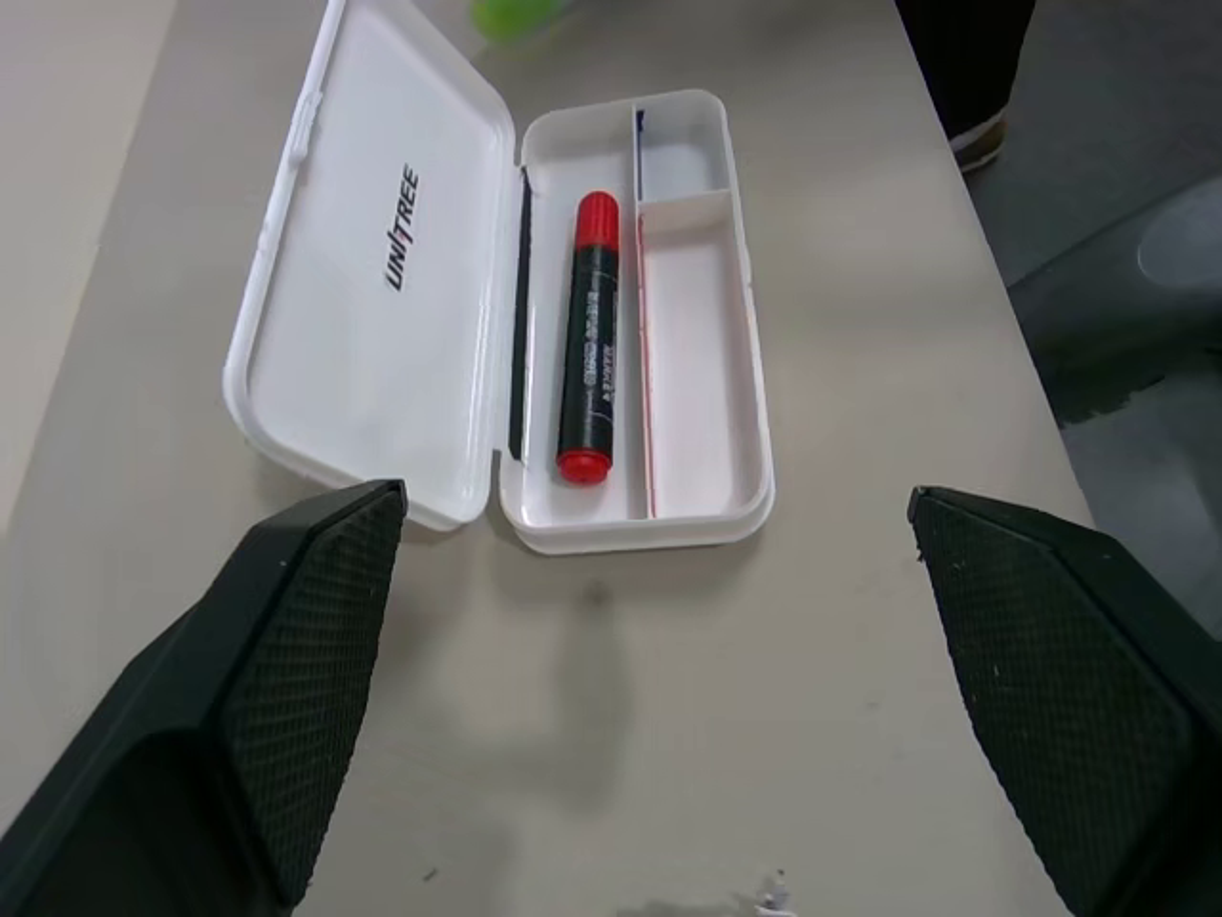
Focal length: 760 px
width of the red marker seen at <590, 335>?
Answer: approx. 0.017 meters
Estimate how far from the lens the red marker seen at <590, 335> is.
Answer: approx. 0.264 meters
